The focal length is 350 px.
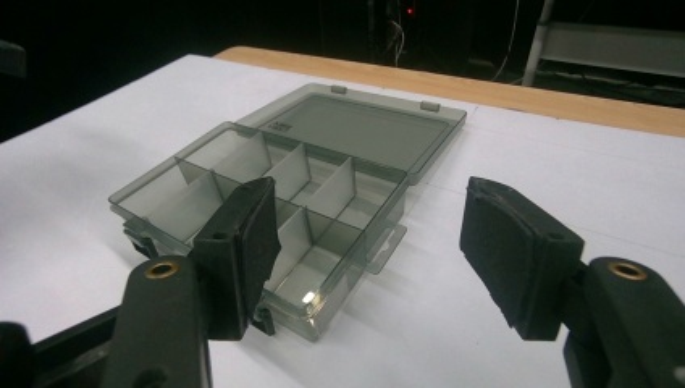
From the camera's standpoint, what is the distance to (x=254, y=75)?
1.740 ft

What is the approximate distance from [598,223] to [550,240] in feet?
0.77

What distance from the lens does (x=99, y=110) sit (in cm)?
49.6

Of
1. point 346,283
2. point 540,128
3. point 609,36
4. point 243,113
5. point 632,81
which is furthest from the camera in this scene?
point 632,81

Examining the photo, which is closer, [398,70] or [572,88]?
[398,70]

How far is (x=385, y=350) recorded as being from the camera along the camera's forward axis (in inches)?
7.97

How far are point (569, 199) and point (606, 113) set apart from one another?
17.7 cm

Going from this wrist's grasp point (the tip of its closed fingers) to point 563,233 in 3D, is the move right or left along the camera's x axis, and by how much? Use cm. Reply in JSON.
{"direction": "right", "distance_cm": 3.7}

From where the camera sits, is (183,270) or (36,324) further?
(36,324)

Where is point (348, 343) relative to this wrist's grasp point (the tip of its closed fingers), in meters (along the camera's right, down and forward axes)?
(-0.005, 0.082, 0.095)

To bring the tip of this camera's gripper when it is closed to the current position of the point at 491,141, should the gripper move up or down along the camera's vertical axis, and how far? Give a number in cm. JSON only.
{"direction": "up", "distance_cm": 5.8}

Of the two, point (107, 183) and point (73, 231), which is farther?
point (107, 183)

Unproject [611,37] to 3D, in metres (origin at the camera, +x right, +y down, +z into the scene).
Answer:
(0.972, -0.562, 1.257)

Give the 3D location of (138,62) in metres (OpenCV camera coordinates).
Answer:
(-0.674, -0.436, 1.154)

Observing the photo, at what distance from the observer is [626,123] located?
361 millimetres

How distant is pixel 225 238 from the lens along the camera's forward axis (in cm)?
7.3

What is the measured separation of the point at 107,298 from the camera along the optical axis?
251 mm

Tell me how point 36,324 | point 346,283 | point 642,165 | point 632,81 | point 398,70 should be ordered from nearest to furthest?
point 346,283 < point 36,324 < point 642,165 < point 398,70 < point 632,81

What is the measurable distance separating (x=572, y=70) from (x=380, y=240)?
5.907ft

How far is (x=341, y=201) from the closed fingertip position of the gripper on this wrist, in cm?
17.1

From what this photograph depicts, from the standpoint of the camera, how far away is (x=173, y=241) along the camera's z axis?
0.23 meters

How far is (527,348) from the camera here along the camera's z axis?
0.20 meters

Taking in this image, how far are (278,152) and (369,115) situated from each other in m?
0.12

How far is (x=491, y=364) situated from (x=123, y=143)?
1.440 ft

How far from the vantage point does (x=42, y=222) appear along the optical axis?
1.057 feet

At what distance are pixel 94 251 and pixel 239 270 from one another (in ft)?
0.92

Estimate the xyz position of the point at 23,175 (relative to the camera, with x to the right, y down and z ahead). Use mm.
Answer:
(-354, -21, 387)
